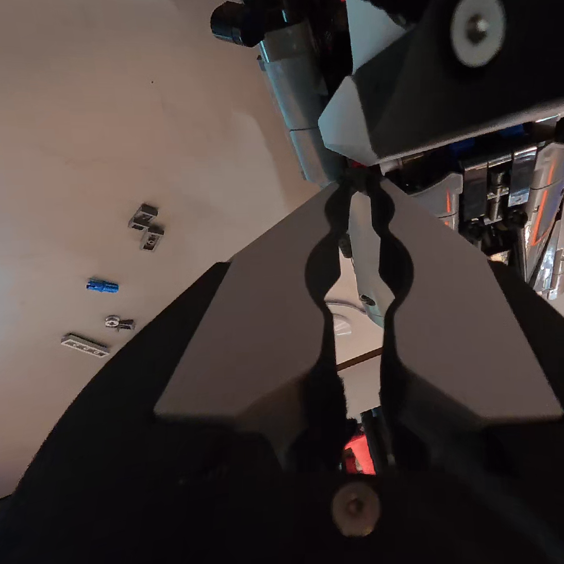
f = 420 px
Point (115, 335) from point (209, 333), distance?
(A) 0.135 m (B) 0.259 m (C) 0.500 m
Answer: B
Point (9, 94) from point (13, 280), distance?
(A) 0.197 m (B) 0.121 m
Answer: B
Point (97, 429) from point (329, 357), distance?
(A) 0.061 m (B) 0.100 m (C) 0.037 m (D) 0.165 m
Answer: C
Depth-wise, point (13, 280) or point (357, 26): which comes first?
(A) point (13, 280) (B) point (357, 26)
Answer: B
